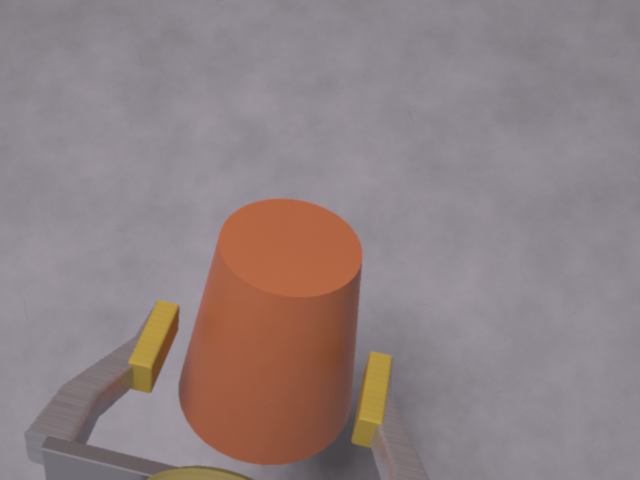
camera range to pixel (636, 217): 62.6 centimetres
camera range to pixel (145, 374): 30.2 centimetres
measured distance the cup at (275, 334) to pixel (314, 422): 5.5 centimetres
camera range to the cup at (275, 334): 29.5 centimetres
